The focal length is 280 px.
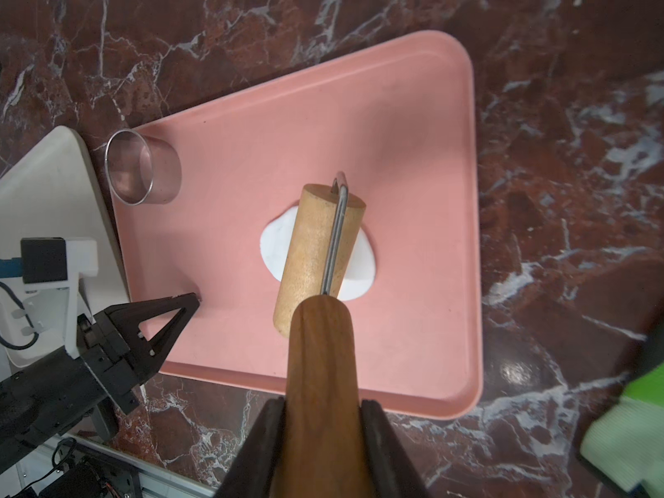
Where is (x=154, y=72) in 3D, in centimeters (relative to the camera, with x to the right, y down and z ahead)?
(-19.1, -17.7, 29.2)

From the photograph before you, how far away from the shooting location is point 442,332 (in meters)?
0.228

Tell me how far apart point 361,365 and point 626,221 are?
20.9 centimetres

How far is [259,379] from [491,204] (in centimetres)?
26.6

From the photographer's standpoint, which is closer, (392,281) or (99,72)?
(392,281)

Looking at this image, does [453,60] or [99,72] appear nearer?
[453,60]

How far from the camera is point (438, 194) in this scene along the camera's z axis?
0.215 metres

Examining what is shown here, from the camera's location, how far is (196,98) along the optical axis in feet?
0.916

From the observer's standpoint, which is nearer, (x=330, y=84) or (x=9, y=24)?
(x=330, y=84)

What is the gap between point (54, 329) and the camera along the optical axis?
0.729 feet

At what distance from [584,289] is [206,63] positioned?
0.359 metres

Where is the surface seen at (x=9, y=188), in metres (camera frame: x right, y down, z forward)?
(-0.503, -0.088, 0.413)

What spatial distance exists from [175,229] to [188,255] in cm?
3.2

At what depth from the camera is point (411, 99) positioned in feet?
0.694

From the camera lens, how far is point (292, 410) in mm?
75

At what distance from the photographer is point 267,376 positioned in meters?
0.296

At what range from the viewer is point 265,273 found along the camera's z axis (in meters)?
0.277

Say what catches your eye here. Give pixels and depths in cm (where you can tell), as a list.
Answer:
- tan wooden roller (315, 254): 16.0 cm
- clear glass cup (141, 172)
